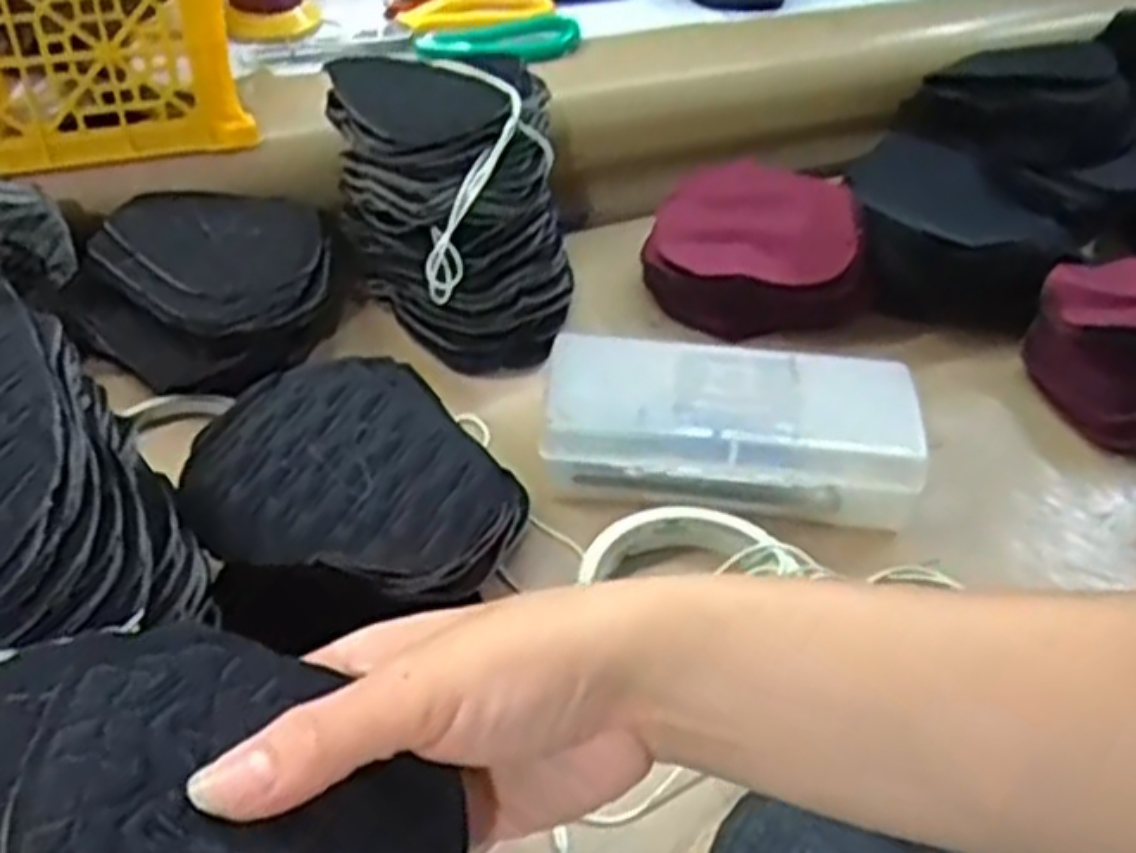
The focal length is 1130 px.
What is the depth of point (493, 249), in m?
0.510
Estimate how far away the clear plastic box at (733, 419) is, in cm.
50.3
